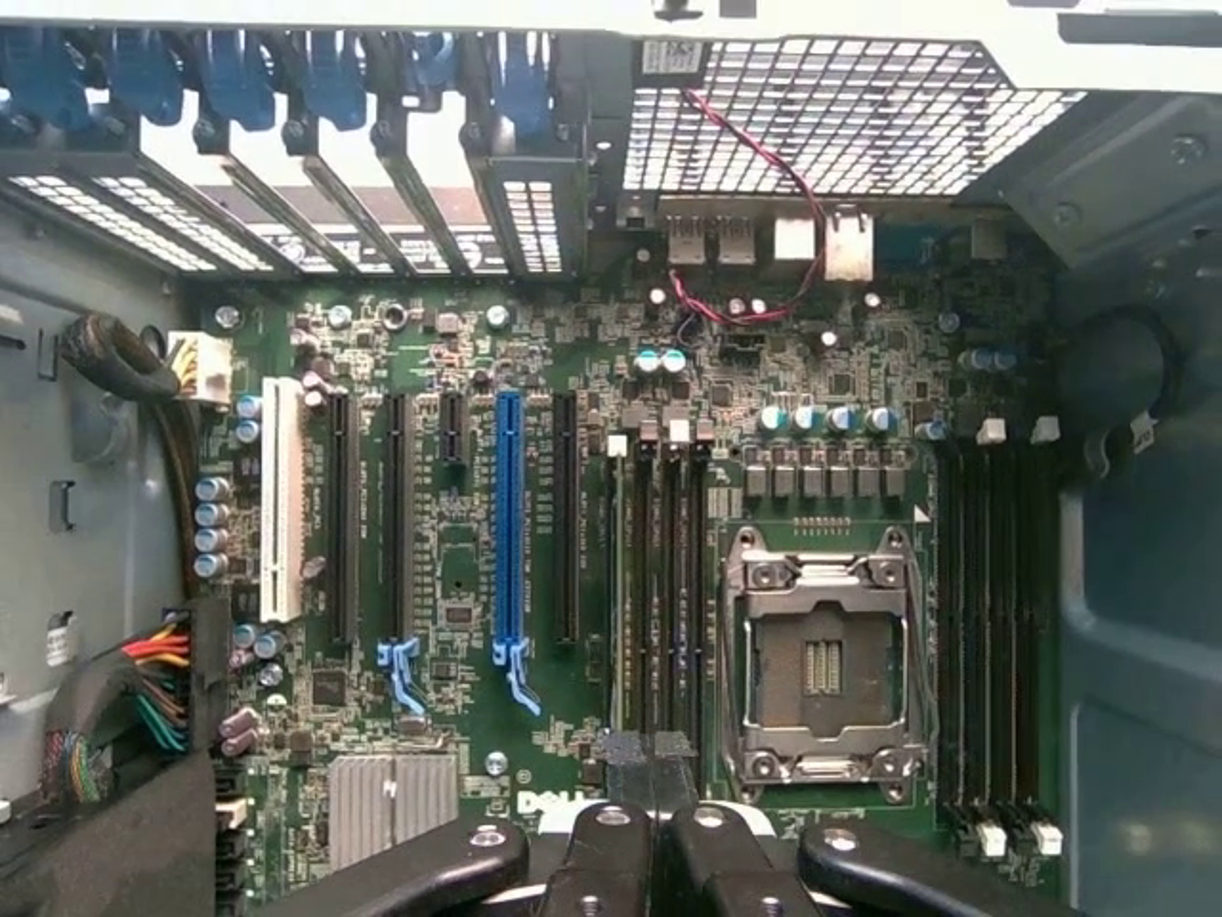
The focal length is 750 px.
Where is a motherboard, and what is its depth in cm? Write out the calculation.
Location: (531, 526)
Edge pixels: (197, 571), (1054, 560)
Size in pixels = √((1054 − 197)² + (571 − 560)²) = 857 px
Real size ≈ 32.0 cm
Distance from the camera = focal length × real size / size in pixels = 750 × 32.0 / 857 = 28.0 cm
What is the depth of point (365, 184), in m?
0.195
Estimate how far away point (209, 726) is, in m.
0.263
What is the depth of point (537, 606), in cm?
28.1
